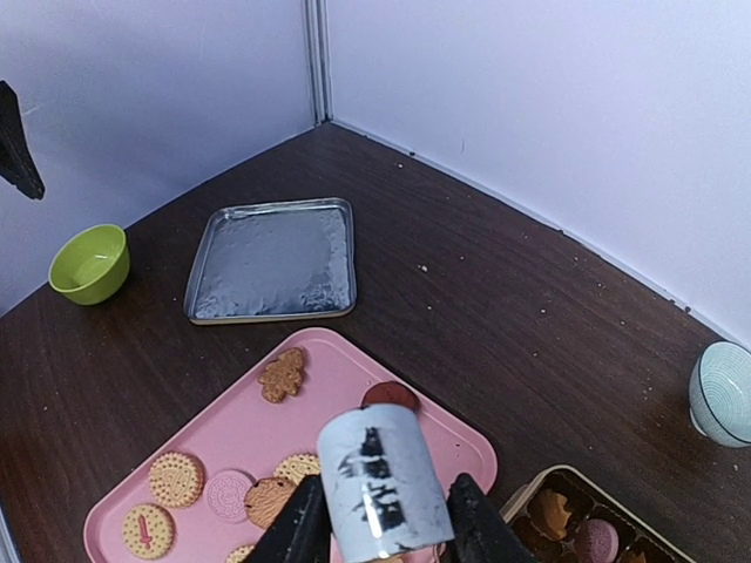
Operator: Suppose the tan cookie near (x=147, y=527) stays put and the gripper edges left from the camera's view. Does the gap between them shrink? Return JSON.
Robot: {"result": "yes"}
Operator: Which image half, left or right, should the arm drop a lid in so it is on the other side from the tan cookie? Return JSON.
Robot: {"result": "right"}
